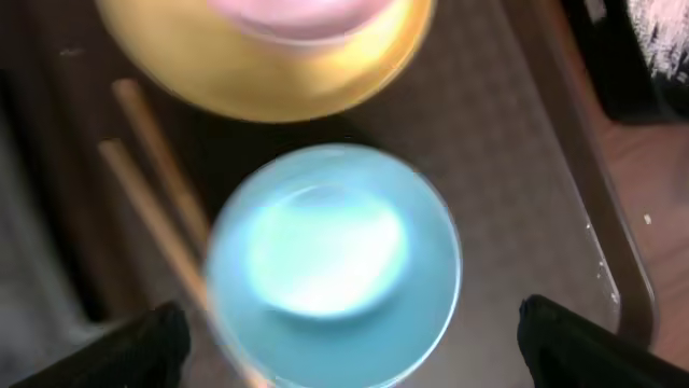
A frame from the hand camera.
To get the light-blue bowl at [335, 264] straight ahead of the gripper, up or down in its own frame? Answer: down
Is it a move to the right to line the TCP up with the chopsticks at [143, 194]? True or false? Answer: False
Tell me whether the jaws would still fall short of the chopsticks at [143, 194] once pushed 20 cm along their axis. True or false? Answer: False
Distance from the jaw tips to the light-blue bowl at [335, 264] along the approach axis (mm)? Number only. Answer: 97
